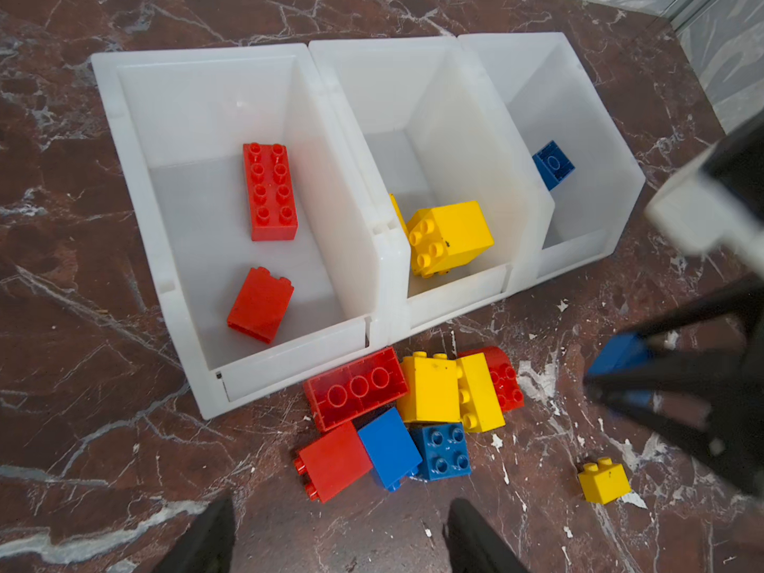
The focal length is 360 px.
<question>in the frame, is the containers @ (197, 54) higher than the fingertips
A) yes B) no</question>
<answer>A</answer>
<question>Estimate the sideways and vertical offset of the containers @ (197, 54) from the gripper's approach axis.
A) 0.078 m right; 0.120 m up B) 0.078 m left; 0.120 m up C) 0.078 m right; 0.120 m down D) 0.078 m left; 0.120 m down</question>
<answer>B</answer>
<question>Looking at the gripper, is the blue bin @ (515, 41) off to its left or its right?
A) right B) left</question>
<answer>A</answer>
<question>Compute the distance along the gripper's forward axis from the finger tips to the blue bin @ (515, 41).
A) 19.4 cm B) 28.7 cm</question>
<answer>B</answer>
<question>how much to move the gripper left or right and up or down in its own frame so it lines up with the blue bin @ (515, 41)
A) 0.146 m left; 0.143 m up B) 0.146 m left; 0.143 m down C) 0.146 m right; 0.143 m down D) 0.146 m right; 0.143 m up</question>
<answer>D</answer>
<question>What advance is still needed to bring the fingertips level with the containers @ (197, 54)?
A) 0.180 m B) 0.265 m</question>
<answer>A</answer>
